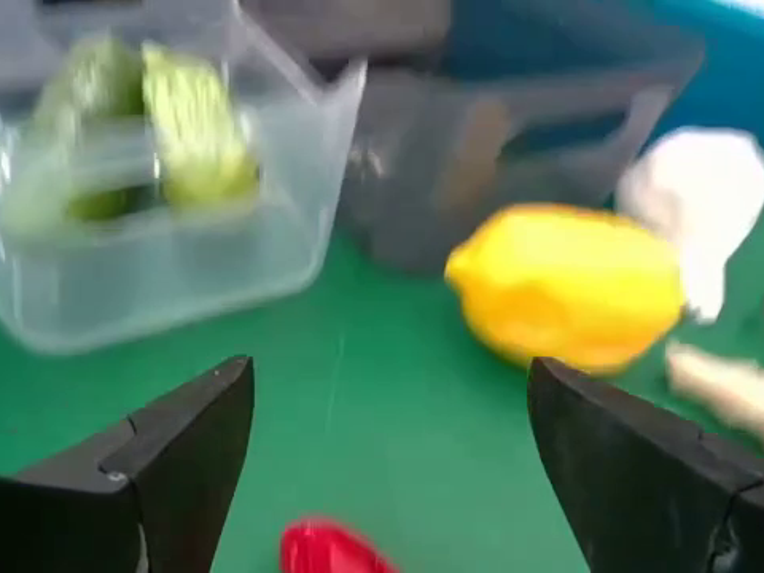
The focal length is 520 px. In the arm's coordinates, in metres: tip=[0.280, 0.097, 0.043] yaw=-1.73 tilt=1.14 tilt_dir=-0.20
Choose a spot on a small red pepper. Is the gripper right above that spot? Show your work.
Small red pepper: at (331, 548)
Going straight down, the gripper lands at: (343, 501)
Offset right in the picture: about -0.005 m
Offset up in the picture: about -0.019 m
Picture right, in the arm's axes = (cos(yaw), sin(yaw)) = (cos(-1.73), sin(-1.73)) = (-0.159, -0.987)
Picture up, in the arm's axes = (-sin(yaw), cos(yaw)) = (0.987, -0.159)
Move = offset right * picture right + offset up * picture up = -0.005 * (-0.159, -0.987) + (-0.019) * (0.987, -0.159) = (-0.018, 0.008) m
Goal = tip + move = (0.280, 0.097) + (-0.018, 0.008) = (0.262, 0.105) m
Distance to move = sqrt((-0.018)^2 + 0.008^2) = 0.01970 m
Lined up (within 0.02 m)? 0.01970 < 0.02, so yes
